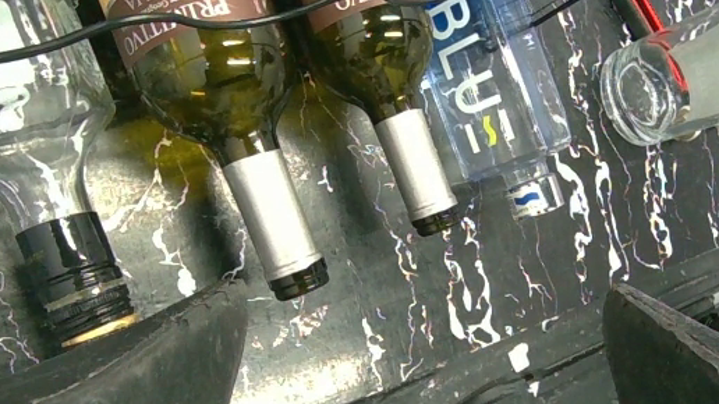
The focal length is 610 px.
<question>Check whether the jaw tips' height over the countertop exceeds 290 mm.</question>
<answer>no</answer>
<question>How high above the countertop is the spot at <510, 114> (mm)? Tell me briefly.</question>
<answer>Measured up from the countertop, the spot at <510, 114> is at 75 mm.</answer>
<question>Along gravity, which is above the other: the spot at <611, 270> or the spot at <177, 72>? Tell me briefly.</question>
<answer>Of the spot at <611, 270> and the spot at <177, 72>, the spot at <177, 72> is higher.</answer>
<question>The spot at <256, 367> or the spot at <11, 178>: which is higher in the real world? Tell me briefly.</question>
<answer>Of the spot at <256, 367> and the spot at <11, 178>, the spot at <11, 178> is higher.</answer>
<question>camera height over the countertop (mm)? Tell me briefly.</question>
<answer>The lens's height over the countertop is 326 mm.</answer>
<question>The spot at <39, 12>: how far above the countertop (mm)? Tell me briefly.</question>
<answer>Measured up from the countertop, the spot at <39, 12> is at 79 mm.</answer>
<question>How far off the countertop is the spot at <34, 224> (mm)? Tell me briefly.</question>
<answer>Measured up from the countertop, the spot at <34, 224> is at 61 mm.</answer>
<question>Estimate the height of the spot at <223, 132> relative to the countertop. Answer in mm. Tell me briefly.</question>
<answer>The spot at <223, 132> is 59 mm above the countertop.</answer>
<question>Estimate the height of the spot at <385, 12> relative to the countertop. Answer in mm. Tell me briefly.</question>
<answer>Relative to the countertop, the height of the spot at <385, 12> is 79 mm.</answer>
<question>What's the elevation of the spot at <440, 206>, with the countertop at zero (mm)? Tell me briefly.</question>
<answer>Measured up from the countertop, the spot at <440, 206> is at 63 mm.</answer>
